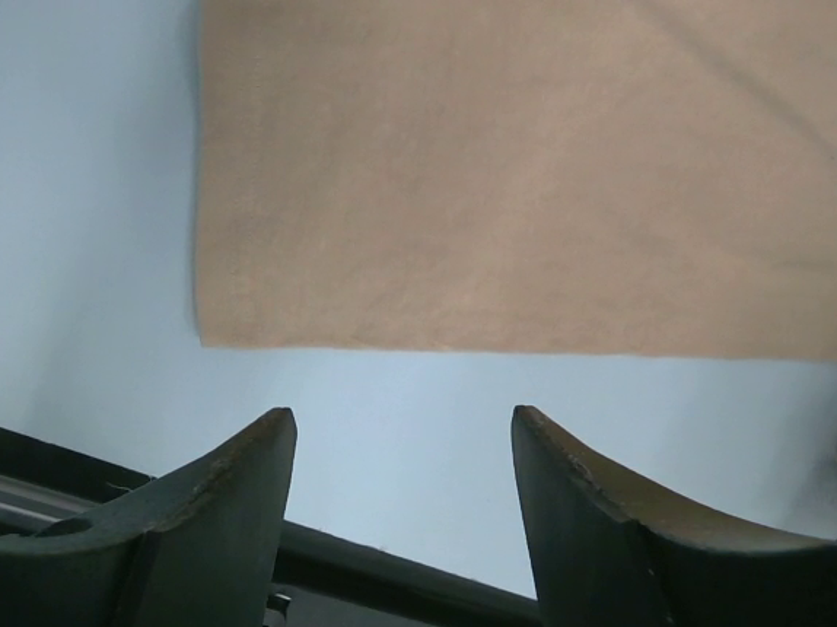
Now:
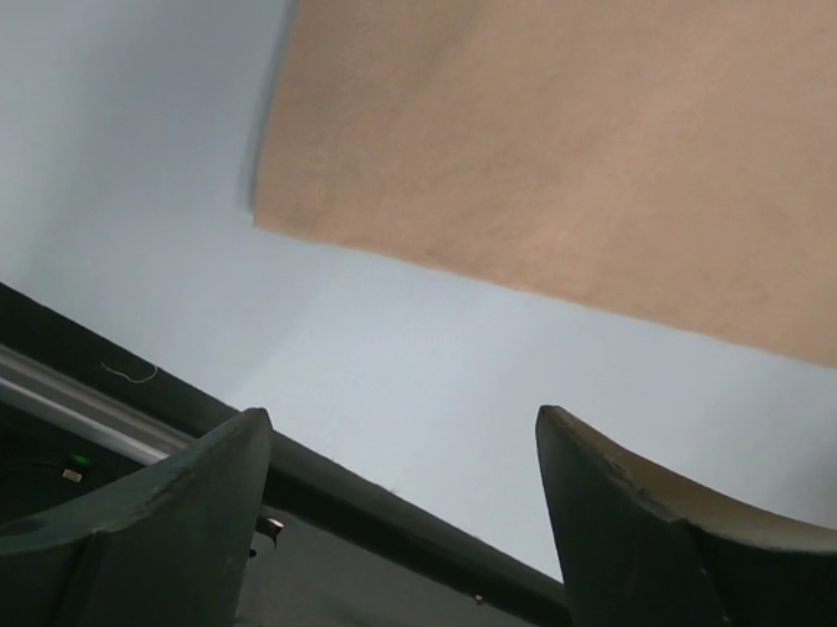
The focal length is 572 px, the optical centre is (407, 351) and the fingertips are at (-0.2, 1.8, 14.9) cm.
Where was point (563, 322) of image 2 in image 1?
[492, 371]
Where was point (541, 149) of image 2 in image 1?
[426, 234]
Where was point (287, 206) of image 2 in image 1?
[226, 325]
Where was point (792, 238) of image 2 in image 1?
[675, 256]
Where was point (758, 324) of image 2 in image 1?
[673, 335]
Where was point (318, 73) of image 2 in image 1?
[226, 220]
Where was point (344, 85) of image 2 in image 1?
[249, 224]
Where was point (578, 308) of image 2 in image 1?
[500, 356]
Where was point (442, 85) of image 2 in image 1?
[328, 205]
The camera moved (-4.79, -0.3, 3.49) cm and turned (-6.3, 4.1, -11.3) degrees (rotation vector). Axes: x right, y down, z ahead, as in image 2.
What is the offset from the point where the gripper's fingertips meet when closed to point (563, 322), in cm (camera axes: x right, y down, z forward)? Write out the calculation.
Same point in image 1: (492, 371)
Lens distortion: small
With the camera's turn undone = (492, 371) rotated by (6.3, -4.1, 11.3) degrees = (451, 321)
Disparity in x = 451 - 563 = -112 px
Pixels from centre = 451 - 407 = 44 px
Depth = (focal length × move right - pixels from centre × move ahead) / disparity = (572 × (-4.79) - 44 × 3.49) / (-112) = (-2739.88 - 153.56) / (-112) = -2893.44 / (-112) = 25.8 cm
Right of the camera = (x - centre x) × depth / focal length = (563 - 407) × 25.8 / 572 = 7.0 cm
Down from the camera = (y - centre y) × depth / focal length = (322 - 351) × 25.8 / 572 = -1.3 cm
Offset = (right, down, depth) - fingertips = (7.0, -1.3, 25.8) - (-0.2, 1.8, 14.9) = (7.2, -3.1, 10.9) cm
Would the fingertips close on that exact spot? no
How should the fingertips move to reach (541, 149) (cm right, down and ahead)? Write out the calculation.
Same point in image 1: (426, 234)
Lens distortion: small
With the camera's turn undone = (426, 234) rotated by (6.3, -4.1, 11.3) degrees = (415, 169)
Disparity in x = 415 - 541 = -126 px
Pixels from centre = 415 - 407 = 8 px
Depth = (focal length × move right - pixels from centre × move ahead) / disparity = (572 × (-4.79) - 8 × 3.49) / (-126) = (-2739.88 - 27.92) / (-126) = -2767.8 / (-126) = 22.0 cm
Right of the camera = (x - centre x) × depth / focal length = (541 - 407) × 22.0 / 572 = 5.2 cm
Down from the camera = (y - centre y) × depth / focal length = (149 - 351) × 22.0 / 572 = -7.8 cm
Offset = (right, down, depth) - fingertips = (5.2, -7.8, 22.0) - (-0.2, 1.8, 14.9) = (5.4, -9.6, 7.1) cm
Would the fingertips close on that exact spot? no
